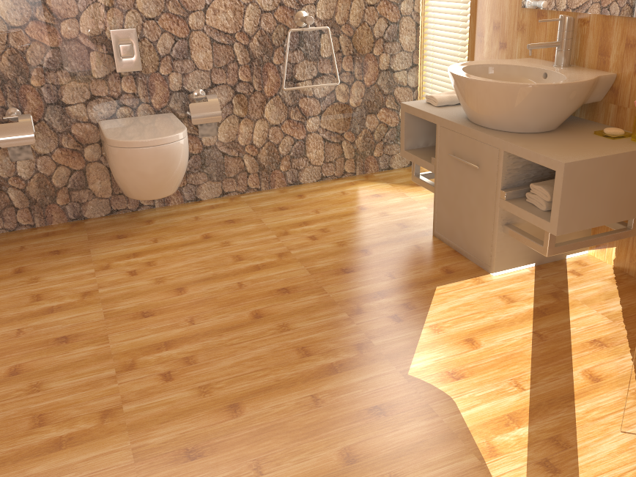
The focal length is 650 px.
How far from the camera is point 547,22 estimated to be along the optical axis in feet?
9.17

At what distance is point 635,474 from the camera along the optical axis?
1.62 meters

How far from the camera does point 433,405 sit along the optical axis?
1910 millimetres

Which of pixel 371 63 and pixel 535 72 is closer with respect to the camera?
pixel 535 72

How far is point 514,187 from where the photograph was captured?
8.29ft

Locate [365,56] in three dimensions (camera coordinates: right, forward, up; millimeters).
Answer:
(271, 3658, 1027)

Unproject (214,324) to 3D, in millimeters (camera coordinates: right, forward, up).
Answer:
(-379, 2388, -317)

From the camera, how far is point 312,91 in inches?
142

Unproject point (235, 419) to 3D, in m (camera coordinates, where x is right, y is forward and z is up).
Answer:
(-0.24, 1.89, -0.53)

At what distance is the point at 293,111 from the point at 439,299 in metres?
1.58

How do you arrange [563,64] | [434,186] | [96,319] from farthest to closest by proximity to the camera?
[434,186], [563,64], [96,319]

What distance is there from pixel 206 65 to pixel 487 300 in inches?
74.0

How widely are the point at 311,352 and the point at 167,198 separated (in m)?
1.66

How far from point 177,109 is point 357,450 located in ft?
7.24

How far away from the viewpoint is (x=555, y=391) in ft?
6.38

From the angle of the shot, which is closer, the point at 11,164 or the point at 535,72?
the point at 535,72

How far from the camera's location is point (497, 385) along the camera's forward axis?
6.51ft

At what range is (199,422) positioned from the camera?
6.19 feet

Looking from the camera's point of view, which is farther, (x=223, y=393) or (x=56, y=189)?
(x=56, y=189)

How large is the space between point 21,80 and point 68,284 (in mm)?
1038

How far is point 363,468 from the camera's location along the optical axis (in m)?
1.69

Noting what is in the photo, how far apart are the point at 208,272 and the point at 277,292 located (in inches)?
14.4

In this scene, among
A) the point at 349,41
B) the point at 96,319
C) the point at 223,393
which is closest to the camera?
the point at 223,393
